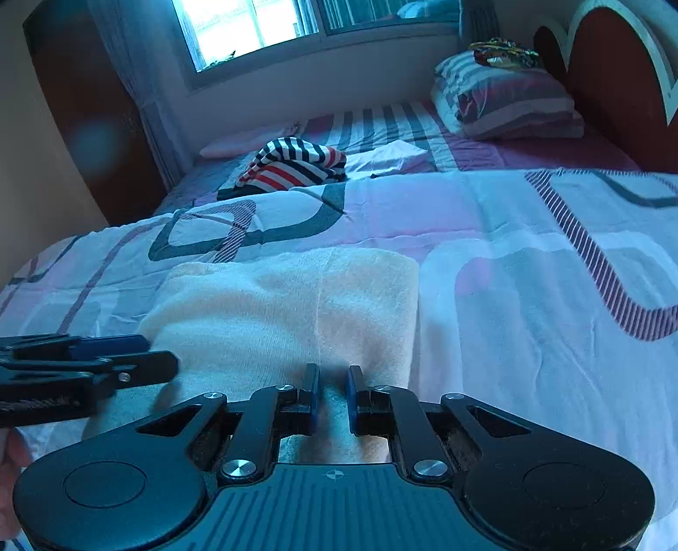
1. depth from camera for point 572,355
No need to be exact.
Looking through the camera, point 572,355 is about 15 centimetres away.
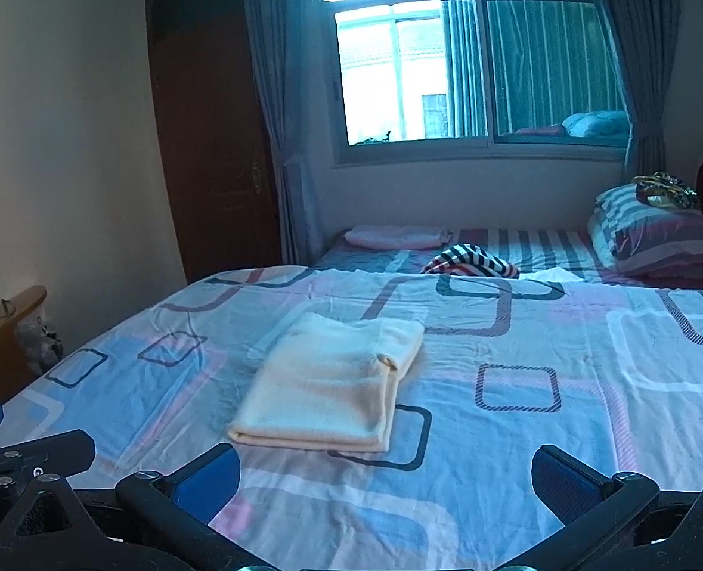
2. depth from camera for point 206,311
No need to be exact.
Looking through the camera, point 206,311 is about 84 centimetres away.
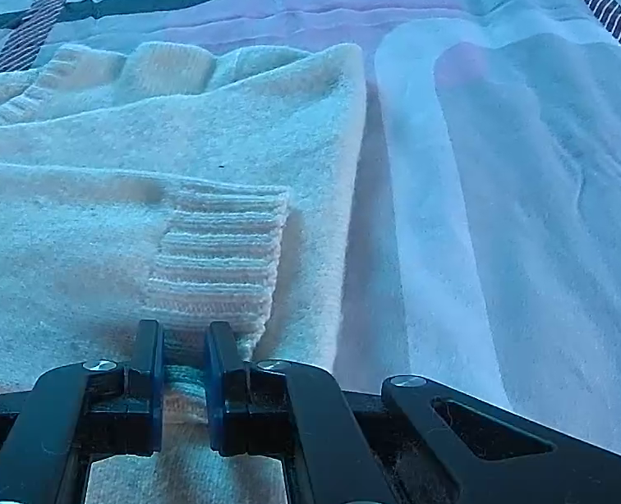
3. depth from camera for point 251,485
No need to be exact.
Looking through the camera, point 251,485 is about 12 centimetres away.
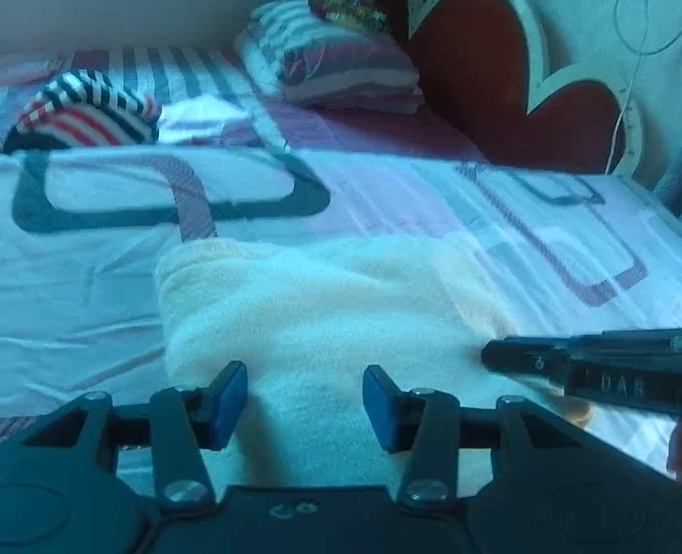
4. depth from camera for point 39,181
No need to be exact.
Looking through the camera, point 39,181 is about 24 centimetres away.
